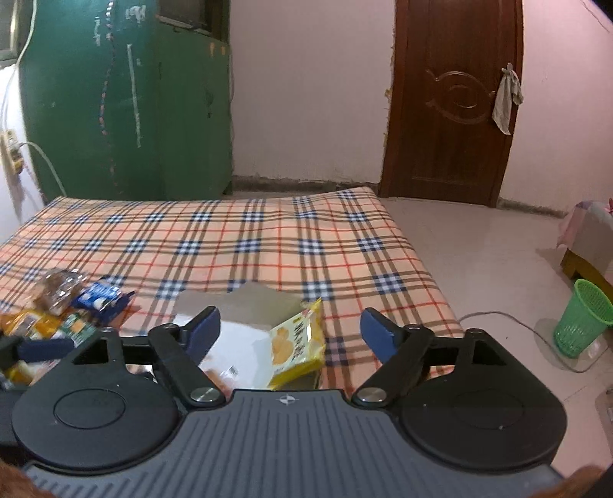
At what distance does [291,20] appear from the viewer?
1.102 metres

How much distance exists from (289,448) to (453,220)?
1.713 meters

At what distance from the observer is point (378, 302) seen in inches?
13.40

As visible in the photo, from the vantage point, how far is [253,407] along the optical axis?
52mm

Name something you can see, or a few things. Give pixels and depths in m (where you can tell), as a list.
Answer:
- yellow biscuit packet (294,344): 0.243 m
- green basket (582,322)
- plaid bed (267,237): 0.461 m

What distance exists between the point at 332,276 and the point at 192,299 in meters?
0.190

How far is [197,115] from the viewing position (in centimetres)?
89.9

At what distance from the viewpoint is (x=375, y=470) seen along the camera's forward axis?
3.4 centimetres

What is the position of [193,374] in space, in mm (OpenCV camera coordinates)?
(-24, 33, 63)

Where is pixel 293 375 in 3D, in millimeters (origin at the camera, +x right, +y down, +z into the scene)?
(3, 112, 220)

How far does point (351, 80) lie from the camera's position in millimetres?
1282

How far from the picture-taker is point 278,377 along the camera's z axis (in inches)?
8.97

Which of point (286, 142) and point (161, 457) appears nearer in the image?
point (161, 457)

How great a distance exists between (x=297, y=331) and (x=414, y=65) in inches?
61.03

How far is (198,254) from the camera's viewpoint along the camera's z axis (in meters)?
0.429

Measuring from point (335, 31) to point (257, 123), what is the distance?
25.87 inches

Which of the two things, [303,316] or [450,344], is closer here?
[450,344]

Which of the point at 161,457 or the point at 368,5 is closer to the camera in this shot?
the point at 161,457
